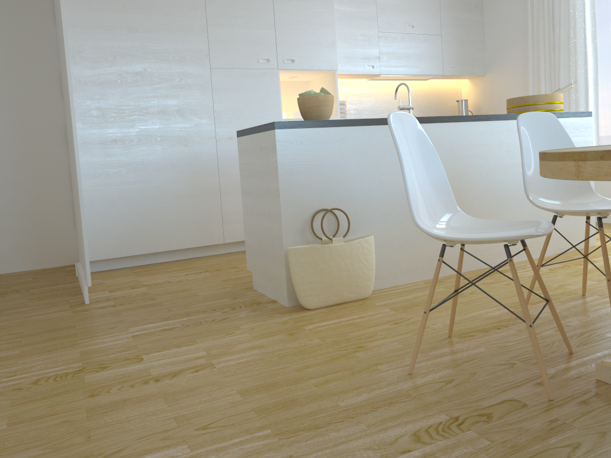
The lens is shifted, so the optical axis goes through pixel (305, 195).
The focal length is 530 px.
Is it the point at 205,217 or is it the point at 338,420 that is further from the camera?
the point at 205,217

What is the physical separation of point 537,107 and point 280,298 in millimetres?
2247

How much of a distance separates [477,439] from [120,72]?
3.60 metres

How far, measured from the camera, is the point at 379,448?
135cm

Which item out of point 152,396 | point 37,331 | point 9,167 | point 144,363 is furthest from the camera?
point 9,167

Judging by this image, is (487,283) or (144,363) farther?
(487,283)

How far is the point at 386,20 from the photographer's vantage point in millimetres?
5291

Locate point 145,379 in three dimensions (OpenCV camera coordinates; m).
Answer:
(-0.57, 0.66, 1.90)

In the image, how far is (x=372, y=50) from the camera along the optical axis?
5.23m

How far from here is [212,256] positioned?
4384 mm

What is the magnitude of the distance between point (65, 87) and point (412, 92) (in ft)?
12.4

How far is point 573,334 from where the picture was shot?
2.06 m

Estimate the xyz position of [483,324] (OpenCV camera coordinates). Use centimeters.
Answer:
(76, 55, 224)

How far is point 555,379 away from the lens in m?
1.67

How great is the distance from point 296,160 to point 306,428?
149 cm

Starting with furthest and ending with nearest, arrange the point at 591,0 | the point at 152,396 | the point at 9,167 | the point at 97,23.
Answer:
the point at 591,0 → the point at 9,167 → the point at 97,23 → the point at 152,396

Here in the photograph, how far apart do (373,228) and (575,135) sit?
1730mm

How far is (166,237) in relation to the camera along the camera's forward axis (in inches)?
166

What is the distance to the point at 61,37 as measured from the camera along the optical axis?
3.20m

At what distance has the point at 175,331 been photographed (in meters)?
2.44

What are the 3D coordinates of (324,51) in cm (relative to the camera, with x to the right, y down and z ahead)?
(17, -130, 477)

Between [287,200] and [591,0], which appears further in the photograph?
[591,0]

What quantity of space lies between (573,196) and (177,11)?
10.5 feet
